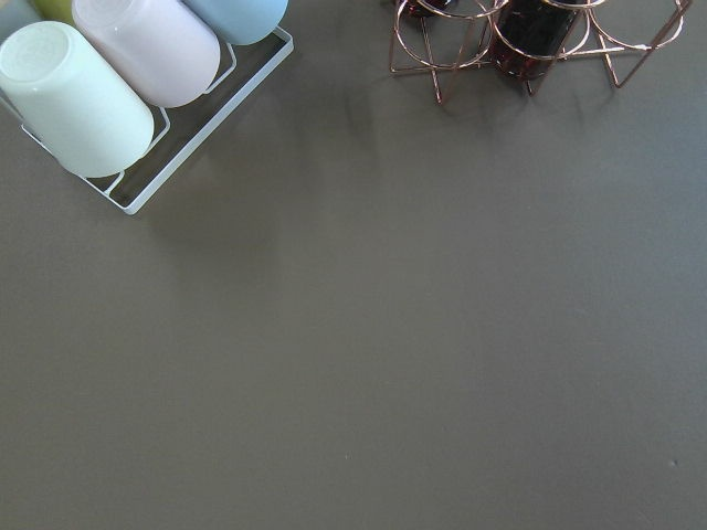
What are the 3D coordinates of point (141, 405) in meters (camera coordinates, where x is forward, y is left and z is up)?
(0.399, 0.165, -0.107)

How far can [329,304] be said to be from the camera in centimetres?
42.3

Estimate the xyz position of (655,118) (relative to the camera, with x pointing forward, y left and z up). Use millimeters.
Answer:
(477, -281, 139)

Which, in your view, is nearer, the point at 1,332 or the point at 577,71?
the point at 1,332

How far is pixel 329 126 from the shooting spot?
47.0cm

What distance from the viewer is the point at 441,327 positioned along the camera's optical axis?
1.374 feet

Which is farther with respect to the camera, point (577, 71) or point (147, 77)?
point (577, 71)

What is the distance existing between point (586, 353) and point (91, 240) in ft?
1.383

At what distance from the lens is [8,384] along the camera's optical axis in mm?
403

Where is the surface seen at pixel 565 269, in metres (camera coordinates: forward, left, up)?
(0.434, -0.178, -0.002)

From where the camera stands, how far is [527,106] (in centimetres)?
47.9

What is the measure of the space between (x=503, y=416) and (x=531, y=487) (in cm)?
5.4

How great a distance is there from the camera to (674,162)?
18.27 inches

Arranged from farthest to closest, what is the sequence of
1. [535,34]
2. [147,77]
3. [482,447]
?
[535,34]
[482,447]
[147,77]

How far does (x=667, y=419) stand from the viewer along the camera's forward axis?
40.0 cm

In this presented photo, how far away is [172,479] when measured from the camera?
384mm

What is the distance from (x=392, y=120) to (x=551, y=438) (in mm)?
301

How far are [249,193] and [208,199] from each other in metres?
0.036

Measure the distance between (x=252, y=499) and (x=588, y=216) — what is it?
0.360 metres

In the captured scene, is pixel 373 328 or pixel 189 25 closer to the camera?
pixel 189 25

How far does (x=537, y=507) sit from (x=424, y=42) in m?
0.419

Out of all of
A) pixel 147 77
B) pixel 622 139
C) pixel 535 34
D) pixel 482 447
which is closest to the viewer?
pixel 147 77

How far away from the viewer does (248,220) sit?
44.3 cm
